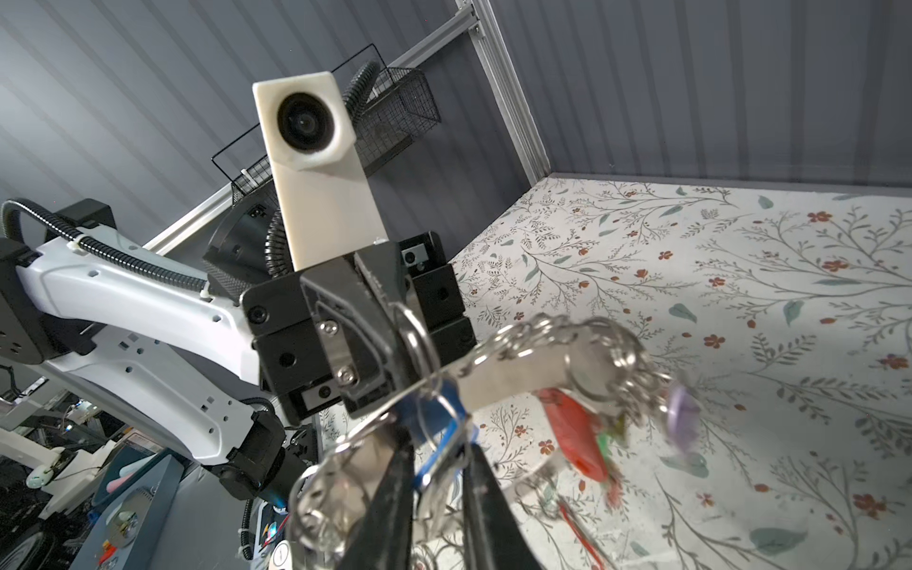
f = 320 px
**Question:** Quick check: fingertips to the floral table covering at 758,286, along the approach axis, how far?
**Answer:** I'd say 23.8 cm.

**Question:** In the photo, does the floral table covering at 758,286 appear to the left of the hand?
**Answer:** Nope

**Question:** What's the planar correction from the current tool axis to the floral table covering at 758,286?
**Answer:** The gripper should go 34.7 cm to the right and 7.5 cm down.

